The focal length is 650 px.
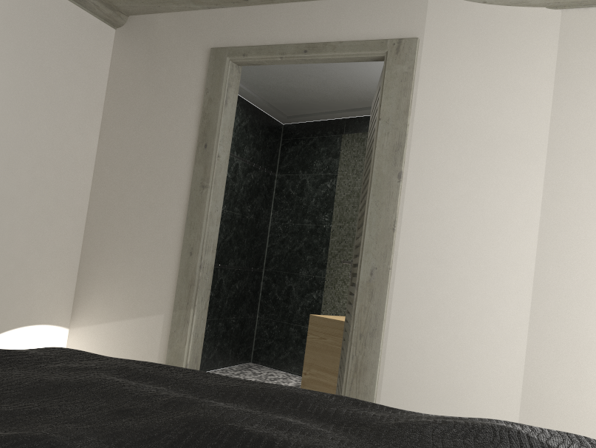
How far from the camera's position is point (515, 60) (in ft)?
11.2

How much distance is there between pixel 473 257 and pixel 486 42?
1192mm

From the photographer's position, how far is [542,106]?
10.9ft

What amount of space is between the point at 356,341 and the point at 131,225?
1887mm

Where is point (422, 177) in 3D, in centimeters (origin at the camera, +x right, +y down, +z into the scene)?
(69, -26, 352)

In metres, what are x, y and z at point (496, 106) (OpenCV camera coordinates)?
(1.08, -0.64, 3.41)

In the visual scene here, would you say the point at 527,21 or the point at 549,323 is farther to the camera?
the point at 527,21

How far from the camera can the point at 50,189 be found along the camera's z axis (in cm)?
451

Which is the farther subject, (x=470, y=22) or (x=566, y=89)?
(x=470, y=22)

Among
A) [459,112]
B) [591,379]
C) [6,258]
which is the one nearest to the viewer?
[591,379]

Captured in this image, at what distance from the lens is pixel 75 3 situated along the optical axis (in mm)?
4541

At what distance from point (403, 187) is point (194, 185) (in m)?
1.47

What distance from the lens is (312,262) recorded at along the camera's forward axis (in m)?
7.01

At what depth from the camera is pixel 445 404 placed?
3.34 metres

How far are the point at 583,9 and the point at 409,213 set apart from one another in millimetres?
1426

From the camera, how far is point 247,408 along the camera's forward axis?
1641mm

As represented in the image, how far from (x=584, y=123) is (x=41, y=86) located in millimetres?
3315

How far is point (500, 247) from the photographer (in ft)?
10.9

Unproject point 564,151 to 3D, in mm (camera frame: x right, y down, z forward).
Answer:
(1392, -379, 3236)

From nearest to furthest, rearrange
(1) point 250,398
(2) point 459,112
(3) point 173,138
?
(1) point 250,398 → (2) point 459,112 → (3) point 173,138

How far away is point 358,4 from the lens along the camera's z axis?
12.7 ft

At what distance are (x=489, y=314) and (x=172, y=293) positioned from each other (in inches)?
82.1

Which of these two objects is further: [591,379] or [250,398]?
[591,379]
